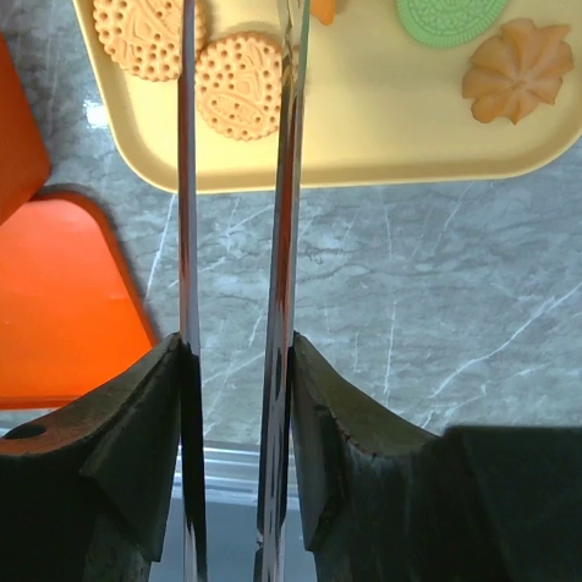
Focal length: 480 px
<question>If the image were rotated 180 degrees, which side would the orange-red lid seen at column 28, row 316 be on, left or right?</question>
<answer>right</answer>
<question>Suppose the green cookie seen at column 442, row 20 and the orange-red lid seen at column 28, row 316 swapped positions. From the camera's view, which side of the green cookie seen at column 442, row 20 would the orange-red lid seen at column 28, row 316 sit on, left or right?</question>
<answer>right</answer>
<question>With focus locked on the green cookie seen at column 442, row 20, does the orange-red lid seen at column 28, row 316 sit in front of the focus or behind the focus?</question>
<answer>behind the focus</answer>
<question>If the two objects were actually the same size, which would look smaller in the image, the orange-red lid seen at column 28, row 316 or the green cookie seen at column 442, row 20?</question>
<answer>the orange-red lid</answer>
